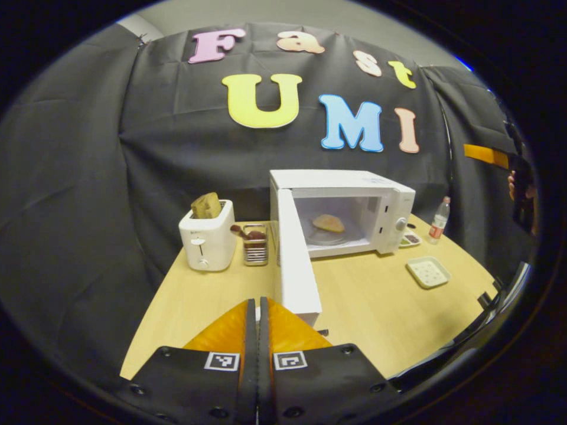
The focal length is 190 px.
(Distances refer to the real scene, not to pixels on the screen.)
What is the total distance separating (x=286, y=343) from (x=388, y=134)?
1.107m

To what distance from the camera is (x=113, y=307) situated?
16.79 inches

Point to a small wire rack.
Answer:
(255, 243)

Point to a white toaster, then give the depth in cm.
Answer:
(208, 239), 46.1 cm

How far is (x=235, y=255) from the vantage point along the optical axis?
60.4 centimetres

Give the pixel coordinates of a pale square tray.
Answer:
[429,272]

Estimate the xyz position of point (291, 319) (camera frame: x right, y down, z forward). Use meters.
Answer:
(0.008, 0.077, 0.102)

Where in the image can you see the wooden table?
(375, 307)

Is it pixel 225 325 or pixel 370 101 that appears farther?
pixel 370 101

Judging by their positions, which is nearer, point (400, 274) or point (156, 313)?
point (156, 313)

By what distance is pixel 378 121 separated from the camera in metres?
0.795

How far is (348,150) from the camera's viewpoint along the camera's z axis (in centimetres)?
83.9

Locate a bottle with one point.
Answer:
[439,221]

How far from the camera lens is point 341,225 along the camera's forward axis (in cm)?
71.8

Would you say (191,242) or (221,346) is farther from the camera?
(191,242)

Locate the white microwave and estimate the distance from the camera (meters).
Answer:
(345, 179), 0.575 meters

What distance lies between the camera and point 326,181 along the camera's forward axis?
1.756 feet

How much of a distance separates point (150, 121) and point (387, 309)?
112.1 centimetres

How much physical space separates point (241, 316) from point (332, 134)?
0.890 metres

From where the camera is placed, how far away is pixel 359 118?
2.562ft

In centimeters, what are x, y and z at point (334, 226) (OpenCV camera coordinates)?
(20.0, 6.0, 71.4)

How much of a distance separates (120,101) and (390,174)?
1.428 meters

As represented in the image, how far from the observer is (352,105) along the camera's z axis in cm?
75.3
